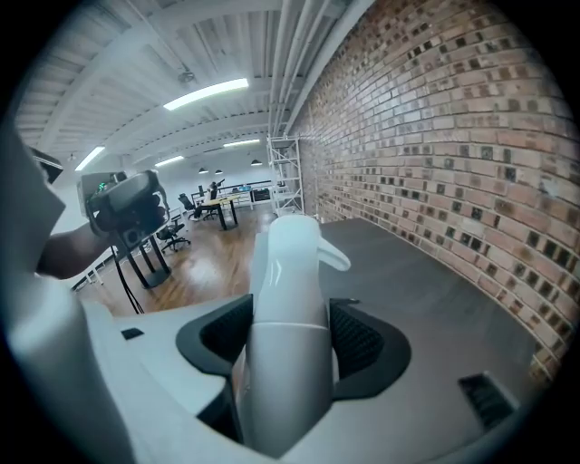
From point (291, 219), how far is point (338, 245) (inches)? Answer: 24.9 inches.
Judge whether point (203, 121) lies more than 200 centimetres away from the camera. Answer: Yes.
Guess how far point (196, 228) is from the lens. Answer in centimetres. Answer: 366.1 centimetres.
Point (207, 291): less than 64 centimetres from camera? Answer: No.
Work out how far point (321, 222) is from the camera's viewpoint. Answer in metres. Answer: 2.240 metres.
